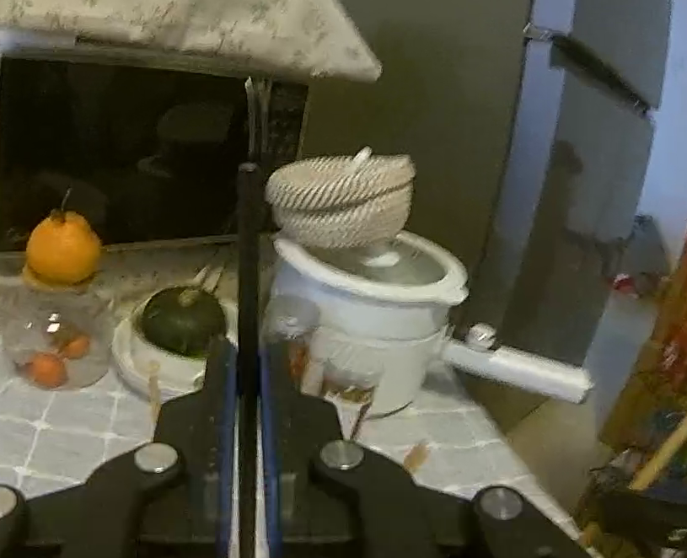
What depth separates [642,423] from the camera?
0.706 m

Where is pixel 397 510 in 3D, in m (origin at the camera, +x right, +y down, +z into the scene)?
(0.009, 0.033, 0.070)

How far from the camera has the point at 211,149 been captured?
653 mm

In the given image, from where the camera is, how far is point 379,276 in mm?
583

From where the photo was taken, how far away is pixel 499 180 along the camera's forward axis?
2.416ft

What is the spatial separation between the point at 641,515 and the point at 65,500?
0.181 m

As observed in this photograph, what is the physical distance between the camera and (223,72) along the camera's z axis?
61.8cm

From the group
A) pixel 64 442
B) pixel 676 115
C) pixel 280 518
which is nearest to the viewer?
pixel 280 518

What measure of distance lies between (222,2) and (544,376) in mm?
604

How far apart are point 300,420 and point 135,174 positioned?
58.0 centimetres

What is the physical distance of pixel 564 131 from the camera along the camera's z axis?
688 mm

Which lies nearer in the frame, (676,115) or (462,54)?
(462,54)

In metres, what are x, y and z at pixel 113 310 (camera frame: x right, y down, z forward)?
(-0.289, 0.044, 0.612)

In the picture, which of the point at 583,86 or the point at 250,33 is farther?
the point at 583,86

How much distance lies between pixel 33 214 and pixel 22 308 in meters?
0.115

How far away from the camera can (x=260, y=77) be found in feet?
2.168

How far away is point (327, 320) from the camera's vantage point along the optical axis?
554 mm
